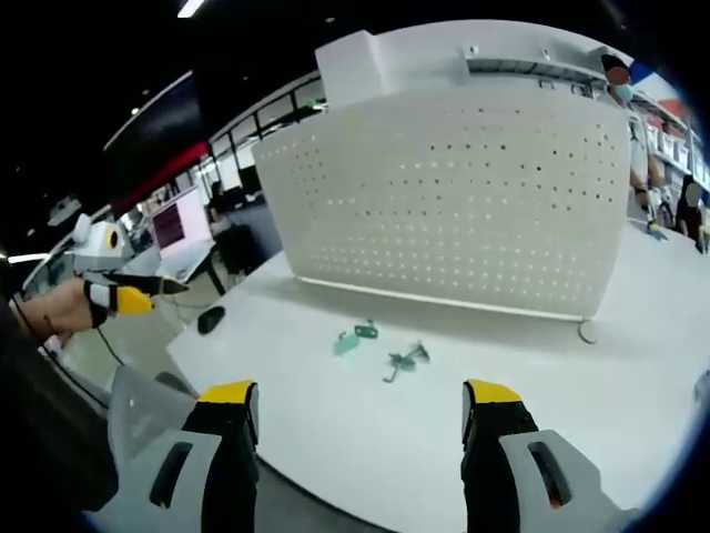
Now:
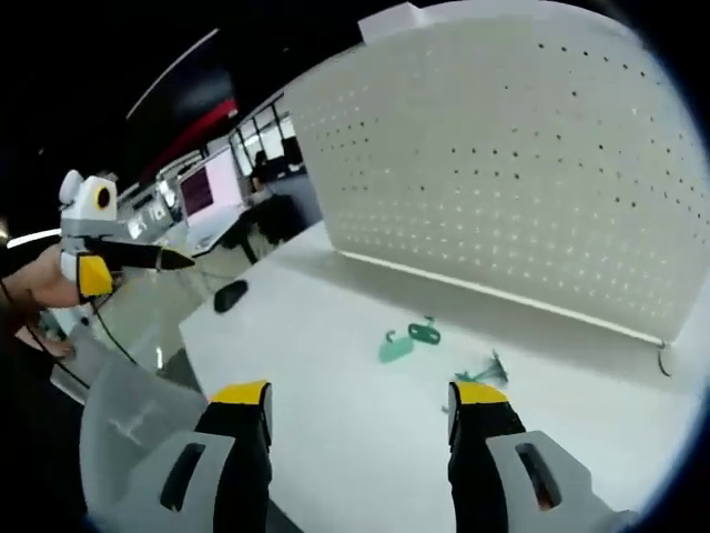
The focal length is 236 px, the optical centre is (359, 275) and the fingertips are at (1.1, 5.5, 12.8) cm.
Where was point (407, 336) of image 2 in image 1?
[354, 335]
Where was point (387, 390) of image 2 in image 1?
[342, 374]
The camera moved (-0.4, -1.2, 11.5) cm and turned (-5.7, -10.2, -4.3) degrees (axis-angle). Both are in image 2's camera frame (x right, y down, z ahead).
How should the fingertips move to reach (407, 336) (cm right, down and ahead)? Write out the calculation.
Match in image 1: (354, 335)
Lens distortion: small
Without the rotation = (354, 335) rotated by (5.7, 10.2, 4.3) degrees = (392, 312)
Shift in y = 312 - 336 = -24 px
Pixels from centre = 312 - 275 = 37 px
Depth = (focal length * move down - pixels from centre * move ahead) / shift = (236 * (-1.2) - 37 * 11.5) / (-24) = (-283.2 - 425.5) / (-24) = -708.7 / (-24) = 29.5 cm
Right of the camera: about 6.3 cm
Down from the camera: about 8.1 cm
Offset = (right, down, depth) - fingertips = (6.3, 8.1, 29.5) - (1.1, 5.5, 12.8) = (5.2, 2.6, 16.7) cm
Between the fingers? no
